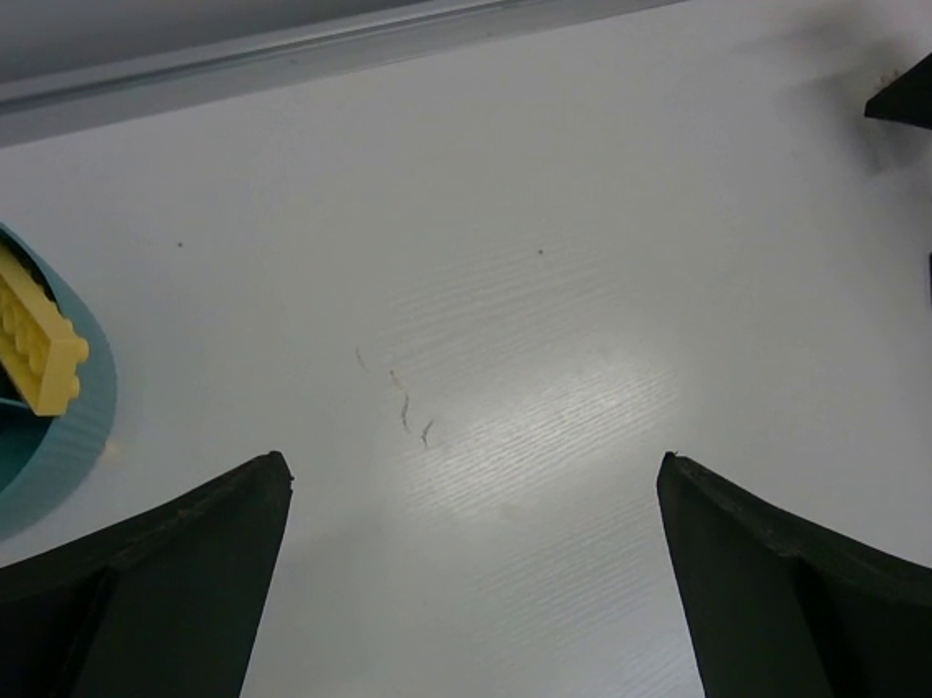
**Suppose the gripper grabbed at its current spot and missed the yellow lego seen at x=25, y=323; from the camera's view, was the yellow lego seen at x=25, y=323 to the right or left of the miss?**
left

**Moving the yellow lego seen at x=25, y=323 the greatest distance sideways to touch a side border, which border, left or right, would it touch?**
right

